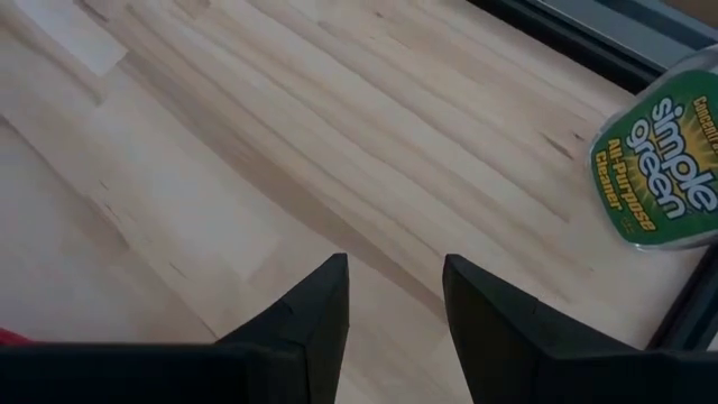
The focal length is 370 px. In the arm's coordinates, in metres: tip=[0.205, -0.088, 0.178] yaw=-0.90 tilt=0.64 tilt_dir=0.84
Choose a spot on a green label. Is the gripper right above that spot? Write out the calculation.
Green label: at (662, 157)
Where the gripper would land: (403, 291)
Error right in the picture ≈ 0.163 m
Error up in the picture ≈ 0.078 m
Picture right, in the arm's axes = (cos(yaw), sin(yaw)) = (cos(-0.90), sin(-0.90)) = (0.622, -0.783)
Picture up, in the arm's axes = (-sin(yaw), cos(yaw)) = (0.783, 0.622)
Move = error right × picture right + error up × picture up = 0.163 × (0.622, -0.783) + 0.078 × (0.783, 0.622) = (0.162, -0.079) m
Target = tip + move = (0.205, -0.088) + (0.162, -0.079) = (0.367, -0.167) m
Distance to move = √(0.162² + (-0.079)²) = 0.180 m
Lined up (within 0.02 m)? 0.180 ≥ 0.02, so no
